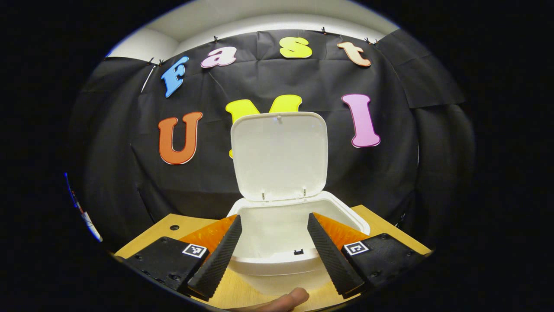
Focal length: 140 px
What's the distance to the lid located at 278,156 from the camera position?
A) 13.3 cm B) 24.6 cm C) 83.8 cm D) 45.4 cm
B)
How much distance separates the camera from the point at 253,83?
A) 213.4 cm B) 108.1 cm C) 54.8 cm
C)
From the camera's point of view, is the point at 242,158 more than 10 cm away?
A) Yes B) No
A)
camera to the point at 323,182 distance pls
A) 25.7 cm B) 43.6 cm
A)
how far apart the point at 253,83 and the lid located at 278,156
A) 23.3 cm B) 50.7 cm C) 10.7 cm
B)
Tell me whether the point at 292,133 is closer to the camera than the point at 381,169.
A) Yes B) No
A)
